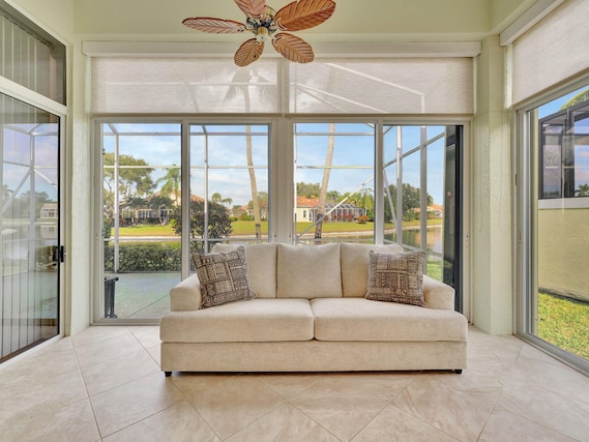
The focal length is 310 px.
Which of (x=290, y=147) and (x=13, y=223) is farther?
(x=290, y=147)

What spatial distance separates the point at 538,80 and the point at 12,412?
4.47 metres

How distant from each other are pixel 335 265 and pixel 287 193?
95 cm

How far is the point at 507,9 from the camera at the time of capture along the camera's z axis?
9.05 ft

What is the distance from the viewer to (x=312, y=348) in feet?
7.16

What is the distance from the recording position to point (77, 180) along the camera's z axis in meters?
3.08

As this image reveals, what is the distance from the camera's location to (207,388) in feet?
6.66

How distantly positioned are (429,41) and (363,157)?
1301mm

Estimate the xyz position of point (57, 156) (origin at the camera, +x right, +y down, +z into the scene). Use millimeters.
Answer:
(-2245, -608, 2941)

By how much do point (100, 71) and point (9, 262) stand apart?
203cm

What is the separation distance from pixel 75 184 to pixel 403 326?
325 centimetres

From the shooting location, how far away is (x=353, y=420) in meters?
1.69

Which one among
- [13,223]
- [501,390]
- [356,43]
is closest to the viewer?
[501,390]

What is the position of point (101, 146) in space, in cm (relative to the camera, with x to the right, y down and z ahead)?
(-206, -80, 331)

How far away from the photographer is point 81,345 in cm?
277

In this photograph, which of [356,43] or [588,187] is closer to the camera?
[588,187]

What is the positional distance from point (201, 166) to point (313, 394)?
2.49 meters

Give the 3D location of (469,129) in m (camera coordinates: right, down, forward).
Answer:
(1.87, -0.97, 3.29)

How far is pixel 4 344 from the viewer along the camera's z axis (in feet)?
7.92

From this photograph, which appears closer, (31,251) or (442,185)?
(31,251)

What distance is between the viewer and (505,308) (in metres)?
3.00

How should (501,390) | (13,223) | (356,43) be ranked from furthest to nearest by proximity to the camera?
(356,43) → (13,223) → (501,390)

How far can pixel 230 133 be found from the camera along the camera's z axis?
339 centimetres
